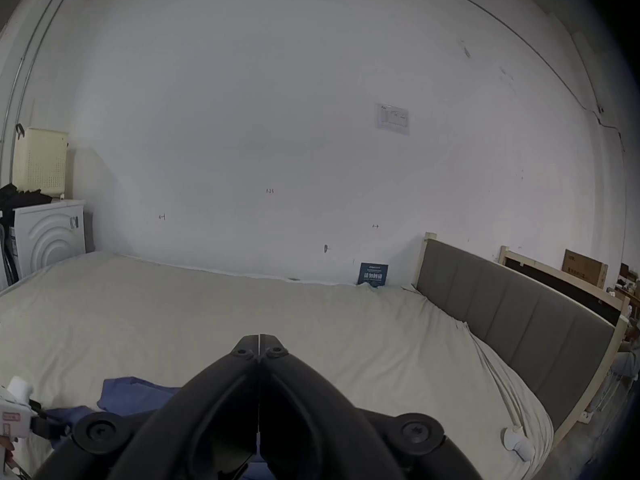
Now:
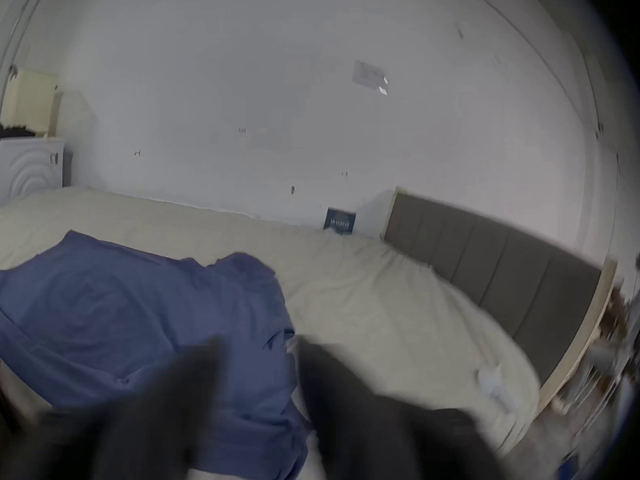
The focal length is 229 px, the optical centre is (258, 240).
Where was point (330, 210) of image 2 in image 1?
[363, 265]
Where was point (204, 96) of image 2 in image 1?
[228, 155]
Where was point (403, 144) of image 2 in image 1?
[429, 188]
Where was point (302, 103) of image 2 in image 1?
[330, 157]
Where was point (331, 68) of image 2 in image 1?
[354, 116]
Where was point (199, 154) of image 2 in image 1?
[228, 217]
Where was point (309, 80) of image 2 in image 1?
[334, 131]
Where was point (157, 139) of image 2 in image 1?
[182, 201]
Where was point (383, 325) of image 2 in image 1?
[430, 403]
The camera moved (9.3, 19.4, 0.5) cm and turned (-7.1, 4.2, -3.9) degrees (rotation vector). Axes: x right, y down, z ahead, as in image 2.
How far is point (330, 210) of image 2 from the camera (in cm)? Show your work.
Match in image 1: (363, 265)
Lens distortion: too large to triangulate
Depth by eye ≈ 128.0 cm
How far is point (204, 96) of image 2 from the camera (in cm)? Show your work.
Match in image 1: (228, 155)
Lens distortion: too large to triangulate
Depth by eye ≈ 112.7 cm
